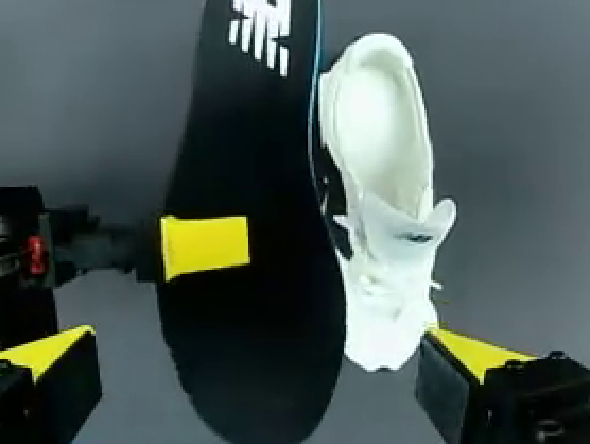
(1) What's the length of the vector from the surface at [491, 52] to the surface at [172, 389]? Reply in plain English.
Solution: Approximately 49.4 centimeters.
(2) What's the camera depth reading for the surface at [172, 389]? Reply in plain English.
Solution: 45.5 centimeters from the camera.
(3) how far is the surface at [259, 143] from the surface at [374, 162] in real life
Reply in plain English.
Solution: My estimate is 18.4 centimeters.
